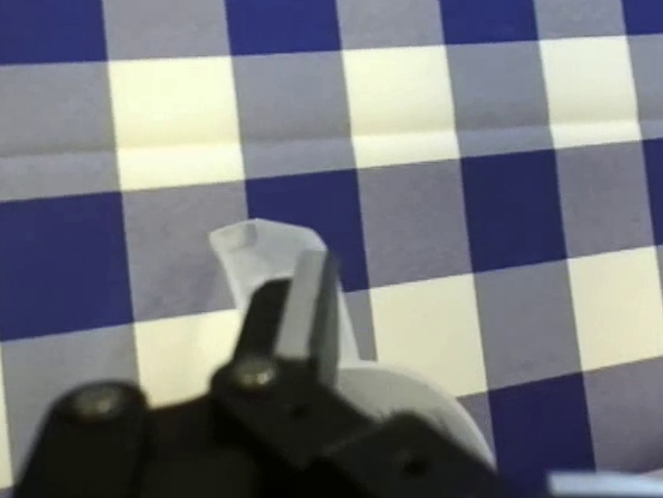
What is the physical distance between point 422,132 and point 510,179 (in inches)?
1.54

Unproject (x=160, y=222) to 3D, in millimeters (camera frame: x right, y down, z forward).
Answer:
(-57, -9, 303)

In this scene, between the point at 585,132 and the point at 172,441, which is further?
the point at 585,132

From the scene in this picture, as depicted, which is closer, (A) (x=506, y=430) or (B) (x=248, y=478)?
(B) (x=248, y=478)

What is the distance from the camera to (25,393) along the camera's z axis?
11.51 inches

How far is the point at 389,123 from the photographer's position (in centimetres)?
32.2

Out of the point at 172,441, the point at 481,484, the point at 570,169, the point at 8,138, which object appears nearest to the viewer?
the point at 481,484

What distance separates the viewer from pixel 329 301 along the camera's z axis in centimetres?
14.2

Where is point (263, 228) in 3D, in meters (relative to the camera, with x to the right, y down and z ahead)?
(-0.023, -0.007, 0.311)

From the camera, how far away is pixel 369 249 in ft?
1.05

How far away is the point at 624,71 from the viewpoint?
1.135ft

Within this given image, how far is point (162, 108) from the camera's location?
304 mm

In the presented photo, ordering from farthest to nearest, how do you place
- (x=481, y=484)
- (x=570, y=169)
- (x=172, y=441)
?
(x=570, y=169) → (x=172, y=441) → (x=481, y=484)

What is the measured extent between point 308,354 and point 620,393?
24.6 cm

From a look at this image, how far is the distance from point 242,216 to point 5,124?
0.268ft

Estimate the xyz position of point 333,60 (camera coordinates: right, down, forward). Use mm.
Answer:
(1, -69, 318)

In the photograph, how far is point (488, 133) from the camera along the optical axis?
331 mm

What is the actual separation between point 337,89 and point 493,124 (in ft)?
0.20

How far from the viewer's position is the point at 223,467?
0.12m

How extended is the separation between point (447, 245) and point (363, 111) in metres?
0.06

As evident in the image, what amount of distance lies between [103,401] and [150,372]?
19.3 cm

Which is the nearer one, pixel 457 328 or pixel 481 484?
pixel 481 484

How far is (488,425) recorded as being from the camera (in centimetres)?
32.7
